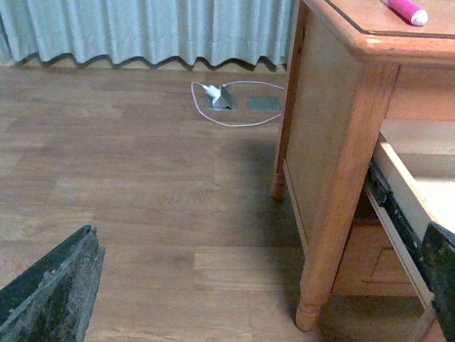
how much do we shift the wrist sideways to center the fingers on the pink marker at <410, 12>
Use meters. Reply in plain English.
For the fingers to line up with the pink marker at <410, 12>, the hand should shift 0.189 m right.
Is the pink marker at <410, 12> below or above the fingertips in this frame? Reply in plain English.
In the frame, the pink marker at <410, 12> is above the fingertips.
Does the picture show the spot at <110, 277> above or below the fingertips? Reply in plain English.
In the picture, the spot at <110, 277> is below the fingertips.
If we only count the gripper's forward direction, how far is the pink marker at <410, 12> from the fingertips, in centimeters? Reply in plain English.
To be level with the pink marker at <410, 12>, the gripper must still advance 34.4 cm.
